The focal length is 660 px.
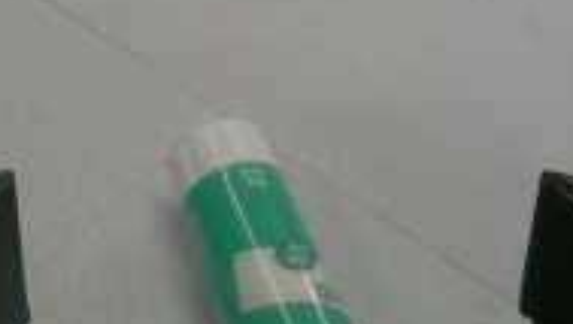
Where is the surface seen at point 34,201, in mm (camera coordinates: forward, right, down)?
(170, -68, 11)

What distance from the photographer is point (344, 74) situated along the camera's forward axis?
0.199 m

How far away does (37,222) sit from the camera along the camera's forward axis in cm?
16.6

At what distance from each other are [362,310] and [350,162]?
4.3 centimetres

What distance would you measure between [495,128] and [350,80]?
0.139 feet

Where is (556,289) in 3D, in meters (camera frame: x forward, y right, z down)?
(0.093, 0.036, 0.017)

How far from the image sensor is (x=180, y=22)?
21.5 centimetres

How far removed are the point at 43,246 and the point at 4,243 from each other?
0.255 feet

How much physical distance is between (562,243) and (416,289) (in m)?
0.068

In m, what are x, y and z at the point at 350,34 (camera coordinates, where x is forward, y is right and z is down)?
(0.210, 0.019, -0.040)

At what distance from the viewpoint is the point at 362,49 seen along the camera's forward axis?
0.206 meters

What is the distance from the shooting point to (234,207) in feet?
0.453

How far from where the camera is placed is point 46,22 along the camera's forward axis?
216 mm

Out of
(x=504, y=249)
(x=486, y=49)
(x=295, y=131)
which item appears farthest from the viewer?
(x=486, y=49)

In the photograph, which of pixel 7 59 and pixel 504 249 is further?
pixel 7 59

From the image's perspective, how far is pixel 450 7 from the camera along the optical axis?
0.218m

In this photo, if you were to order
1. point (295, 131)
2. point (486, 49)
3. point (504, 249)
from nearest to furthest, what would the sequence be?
point (504, 249)
point (295, 131)
point (486, 49)

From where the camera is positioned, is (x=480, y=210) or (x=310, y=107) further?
(x=310, y=107)

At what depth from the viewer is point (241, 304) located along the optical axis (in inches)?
4.98

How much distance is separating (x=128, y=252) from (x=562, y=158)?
114 mm

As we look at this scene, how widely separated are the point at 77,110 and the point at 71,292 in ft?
0.198

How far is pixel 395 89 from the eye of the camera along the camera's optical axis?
0.195 m

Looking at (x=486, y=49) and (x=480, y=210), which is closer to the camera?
(x=480, y=210)
